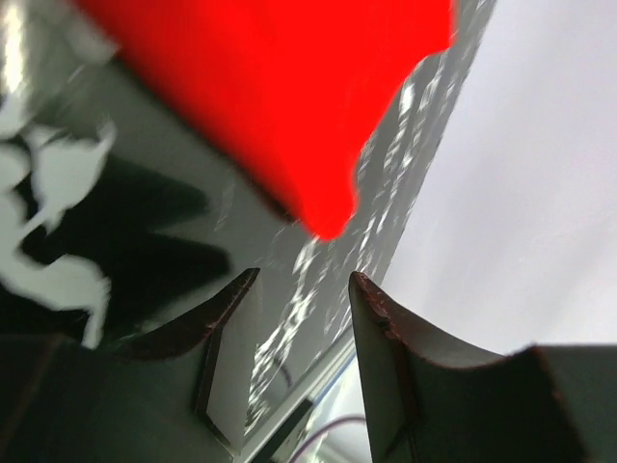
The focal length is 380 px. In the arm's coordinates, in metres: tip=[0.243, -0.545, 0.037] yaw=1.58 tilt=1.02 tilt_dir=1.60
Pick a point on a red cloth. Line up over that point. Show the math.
Red cloth: at (287, 82)
Going straight down, the gripper lands at: (256, 257)
Offset right in the image ~ 0.018 m
Offset up in the image ~ 0.071 m
Image right, in the arm's axes = (cos(yaw), sin(yaw)) = (cos(1.58), sin(1.58)) = (-0.009, 1.000)
Image up, in the arm's axes = (-sin(yaw), cos(yaw)) = (-1.000, -0.009)
Move = offset right * image right + offset up * image up = 0.018 * (-0.009, 1.000) + 0.071 * (-1.000, -0.009) = (-0.071, 0.017) m
New position = tip + move = (0.243, -0.545) + (-0.071, 0.017) = (0.172, -0.528) m
Length of the move = sqrt((-0.071)**2 + 0.017**2) = 0.073 m
Lined up before the move (within 0.02 m)? 0.073 >= 0.02, so no
